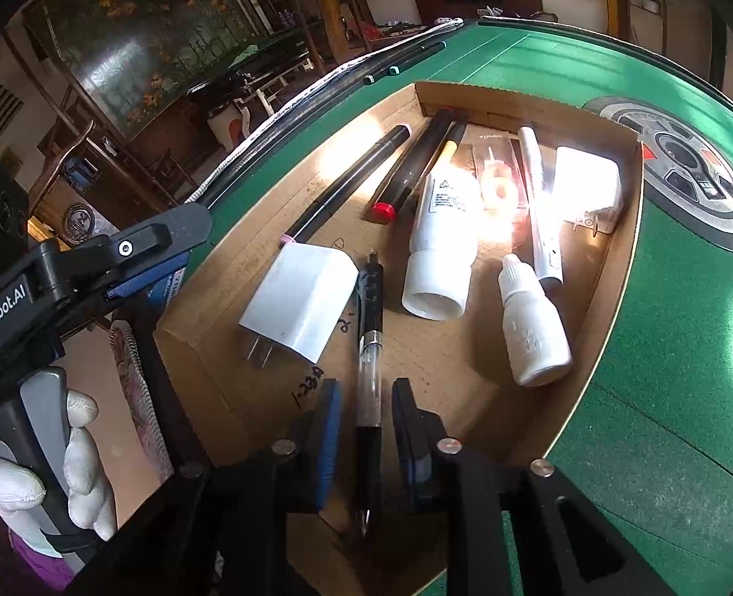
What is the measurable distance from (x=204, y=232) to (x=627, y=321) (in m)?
0.208

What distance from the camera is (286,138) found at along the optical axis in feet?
1.036

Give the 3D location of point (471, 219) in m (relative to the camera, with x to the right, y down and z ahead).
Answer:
(0.050, -0.038, 0.138)

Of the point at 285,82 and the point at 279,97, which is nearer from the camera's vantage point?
the point at 279,97

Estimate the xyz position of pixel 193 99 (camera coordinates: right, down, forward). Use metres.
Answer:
(-1.230, -1.428, 1.573)

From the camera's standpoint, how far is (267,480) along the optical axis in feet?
0.201

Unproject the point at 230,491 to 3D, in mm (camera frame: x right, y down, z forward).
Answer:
(-35, 49, 61)

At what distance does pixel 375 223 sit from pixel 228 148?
272.6 centimetres

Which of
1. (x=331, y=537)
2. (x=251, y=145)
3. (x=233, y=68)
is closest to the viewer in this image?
(x=331, y=537)

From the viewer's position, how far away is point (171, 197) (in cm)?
187.4

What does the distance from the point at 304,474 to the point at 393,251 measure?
0.137m

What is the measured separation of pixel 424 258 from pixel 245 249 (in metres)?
0.130

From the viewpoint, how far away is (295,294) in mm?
151

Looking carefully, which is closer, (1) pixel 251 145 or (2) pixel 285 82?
(1) pixel 251 145

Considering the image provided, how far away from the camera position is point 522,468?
66 millimetres

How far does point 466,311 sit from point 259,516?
0.127 metres

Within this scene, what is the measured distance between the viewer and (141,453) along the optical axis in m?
0.164

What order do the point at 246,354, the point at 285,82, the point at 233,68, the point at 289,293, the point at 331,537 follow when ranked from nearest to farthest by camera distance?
the point at 331,537 → the point at 289,293 → the point at 246,354 → the point at 233,68 → the point at 285,82

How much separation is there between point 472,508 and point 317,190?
220 millimetres

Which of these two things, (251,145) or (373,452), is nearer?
(373,452)

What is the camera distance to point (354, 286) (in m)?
0.168

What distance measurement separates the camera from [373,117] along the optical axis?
0.225m

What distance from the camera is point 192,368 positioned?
16.7 cm
